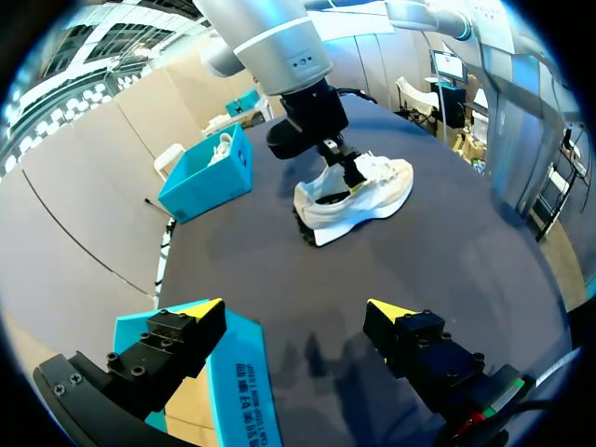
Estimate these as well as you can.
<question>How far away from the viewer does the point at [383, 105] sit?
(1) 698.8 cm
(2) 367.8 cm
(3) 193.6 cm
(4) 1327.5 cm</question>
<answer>3</answer>
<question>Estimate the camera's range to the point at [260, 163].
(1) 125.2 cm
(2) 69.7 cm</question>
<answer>2</answer>
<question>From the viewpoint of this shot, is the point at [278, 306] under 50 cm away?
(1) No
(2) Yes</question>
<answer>2</answer>
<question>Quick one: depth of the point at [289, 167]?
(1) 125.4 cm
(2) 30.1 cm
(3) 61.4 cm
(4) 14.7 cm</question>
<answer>3</answer>
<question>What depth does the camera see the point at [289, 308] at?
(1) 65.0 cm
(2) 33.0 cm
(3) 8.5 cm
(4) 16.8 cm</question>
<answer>2</answer>
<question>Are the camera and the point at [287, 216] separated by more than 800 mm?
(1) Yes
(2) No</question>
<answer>2</answer>
